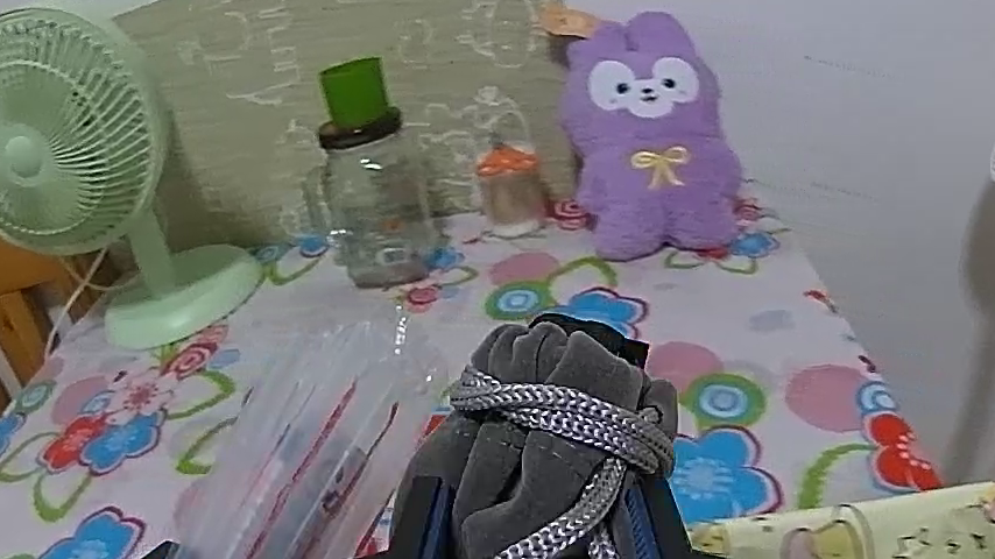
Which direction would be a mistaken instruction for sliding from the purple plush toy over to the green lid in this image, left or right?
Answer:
right
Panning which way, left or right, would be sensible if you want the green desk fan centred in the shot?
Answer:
left
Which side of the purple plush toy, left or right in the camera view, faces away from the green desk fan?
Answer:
right
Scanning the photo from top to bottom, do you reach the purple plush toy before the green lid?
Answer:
no
